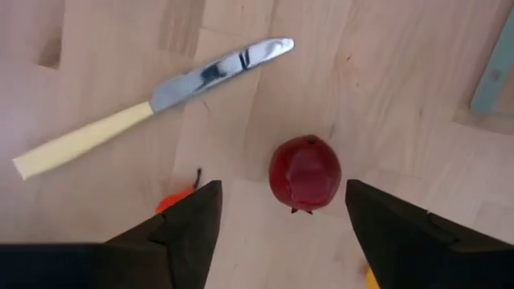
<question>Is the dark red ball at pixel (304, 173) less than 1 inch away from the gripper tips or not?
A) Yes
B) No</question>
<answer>B) No</answer>
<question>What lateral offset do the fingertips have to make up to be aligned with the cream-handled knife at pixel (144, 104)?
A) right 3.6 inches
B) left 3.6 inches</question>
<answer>B) left 3.6 inches</answer>
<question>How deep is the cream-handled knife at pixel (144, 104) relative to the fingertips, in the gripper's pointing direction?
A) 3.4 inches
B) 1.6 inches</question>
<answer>A) 3.4 inches</answer>
